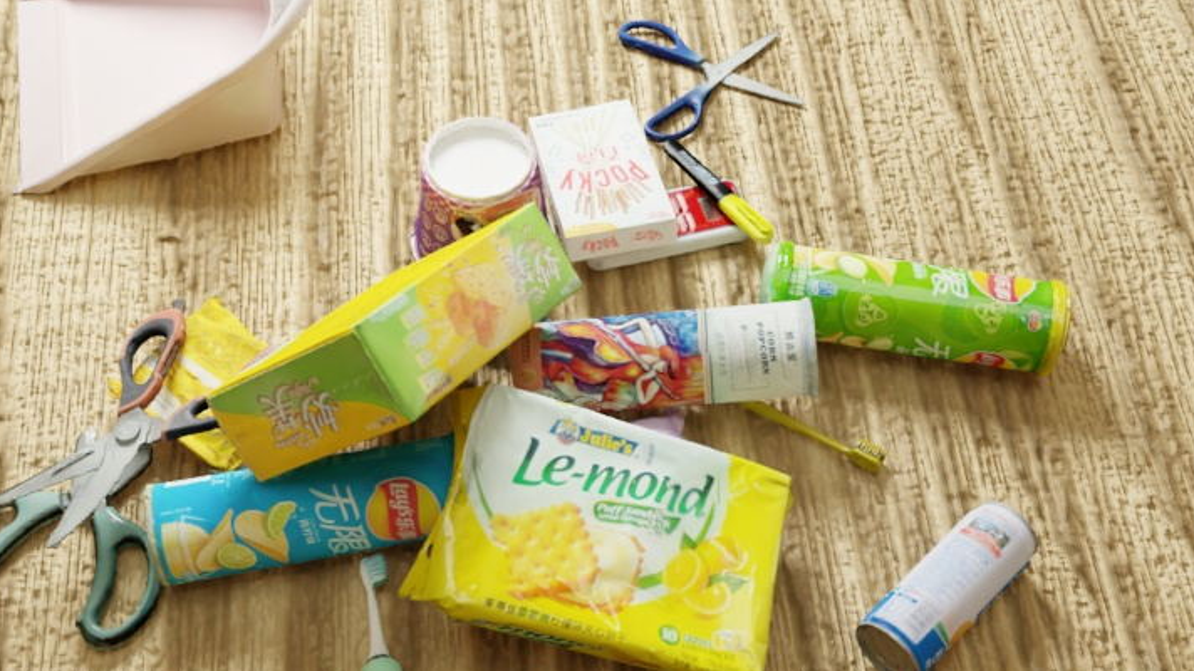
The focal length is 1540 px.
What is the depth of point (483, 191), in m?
1.101
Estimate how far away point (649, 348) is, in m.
1.048
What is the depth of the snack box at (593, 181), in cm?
119.3
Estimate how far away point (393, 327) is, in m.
0.972
